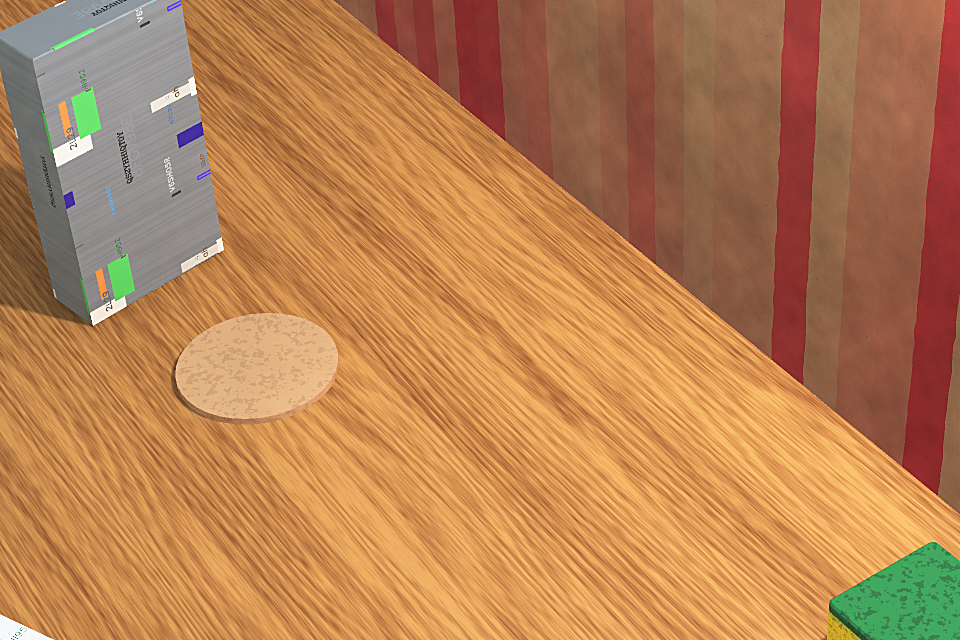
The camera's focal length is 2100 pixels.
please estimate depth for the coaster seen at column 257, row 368 Approx. 113.3 cm
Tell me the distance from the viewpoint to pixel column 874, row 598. Approx. 93.0 cm
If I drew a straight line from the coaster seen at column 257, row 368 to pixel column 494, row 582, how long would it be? Approx. 20.6 cm
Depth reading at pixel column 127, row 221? Approx. 116.0 cm
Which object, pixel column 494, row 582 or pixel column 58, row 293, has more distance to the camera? Pixel column 58, row 293
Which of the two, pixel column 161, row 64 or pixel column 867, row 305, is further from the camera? Pixel column 867, row 305
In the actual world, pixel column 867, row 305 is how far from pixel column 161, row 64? Approx. 56.7 cm
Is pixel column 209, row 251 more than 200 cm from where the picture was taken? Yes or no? No
